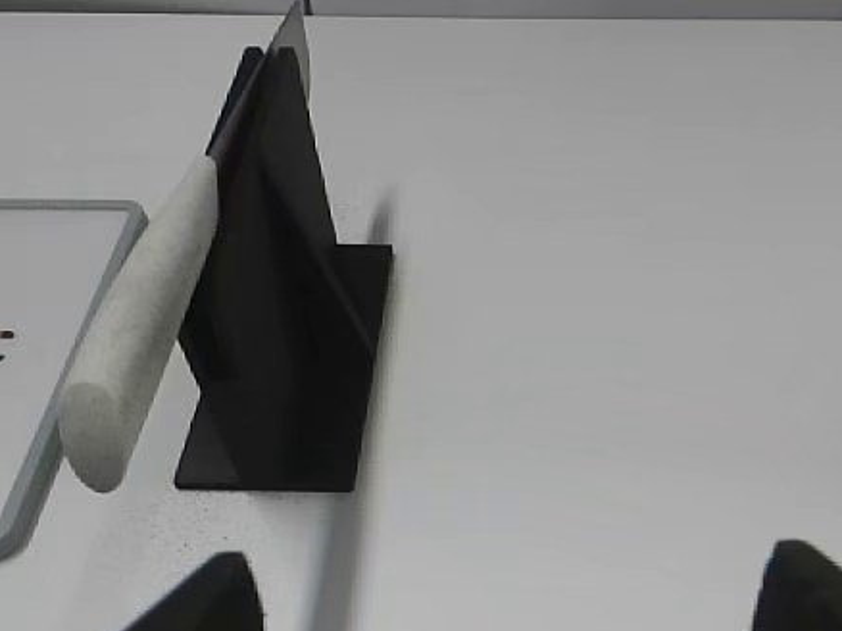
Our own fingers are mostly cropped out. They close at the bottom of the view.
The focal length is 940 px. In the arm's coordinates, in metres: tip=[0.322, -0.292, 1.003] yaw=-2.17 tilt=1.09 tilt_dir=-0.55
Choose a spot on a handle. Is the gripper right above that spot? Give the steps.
Handle: pixel (116, 374)
Going straight down, the gripper lands: below the image
Error right in the image ≈ -0.113 m
Error up in the image ≈ 0.118 m
Image right, in the arm's axes = (cos(yaw), sin(yaw)) = (cos(-2.17), sin(-2.17)) = (-0.564, -0.826)
Image up, in the arm's axes = (-sin(yaw), cos(yaw)) = (0.826, -0.564)
Move = error right × image right + error up × image up = -0.113 × (-0.564, -0.826) + 0.118 × (0.826, -0.564) = (0.161, 0.027) m
Target = tip + move = (0.322, -0.292) + (0.161, 0.027) = (0.483, -0.265) m
Distance to move = √(0.161² + 0.027²) = 0.163 m
Lined up (within 0.02 m)? 0.163 ≥ 0.02, so no
